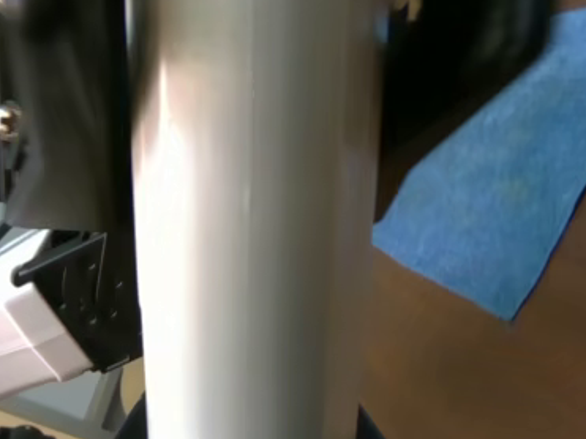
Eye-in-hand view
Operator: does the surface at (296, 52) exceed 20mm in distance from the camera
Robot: Yes
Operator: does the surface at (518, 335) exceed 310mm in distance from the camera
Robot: Yes
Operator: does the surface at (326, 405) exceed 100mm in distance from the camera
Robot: No
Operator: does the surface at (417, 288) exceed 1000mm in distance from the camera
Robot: No
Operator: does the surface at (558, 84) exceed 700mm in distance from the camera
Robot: No
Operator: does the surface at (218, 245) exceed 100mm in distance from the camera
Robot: No
